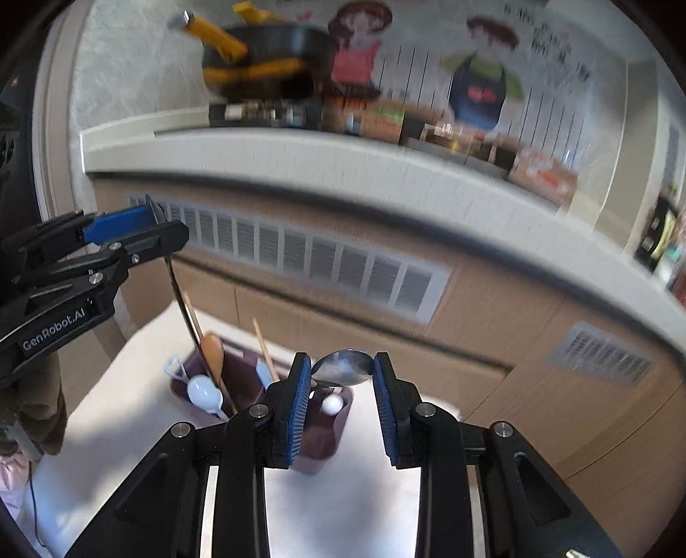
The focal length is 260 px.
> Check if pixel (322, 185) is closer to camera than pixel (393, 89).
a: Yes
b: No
a
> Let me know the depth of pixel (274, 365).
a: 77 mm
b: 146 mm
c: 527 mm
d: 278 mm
d
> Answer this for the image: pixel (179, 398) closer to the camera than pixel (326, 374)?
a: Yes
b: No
b
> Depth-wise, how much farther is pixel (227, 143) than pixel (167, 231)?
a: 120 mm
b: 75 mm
a
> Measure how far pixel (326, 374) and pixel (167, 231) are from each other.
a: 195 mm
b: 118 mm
b
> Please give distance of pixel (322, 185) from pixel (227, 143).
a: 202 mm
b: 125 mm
b
